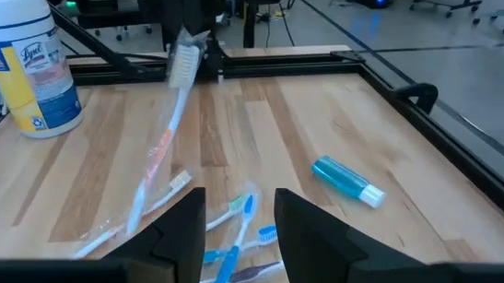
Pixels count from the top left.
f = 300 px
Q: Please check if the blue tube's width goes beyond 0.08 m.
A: no
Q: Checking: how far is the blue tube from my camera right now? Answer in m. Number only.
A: 0.392
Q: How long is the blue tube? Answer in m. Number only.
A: 0.091
